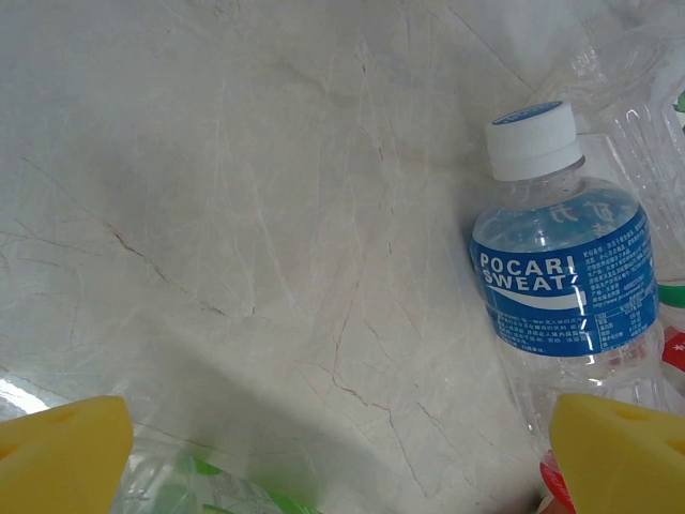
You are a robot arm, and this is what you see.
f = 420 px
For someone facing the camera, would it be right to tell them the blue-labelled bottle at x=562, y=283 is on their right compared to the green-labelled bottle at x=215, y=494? no
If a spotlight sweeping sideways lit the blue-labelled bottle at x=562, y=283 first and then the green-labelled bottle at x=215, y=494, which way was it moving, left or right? left
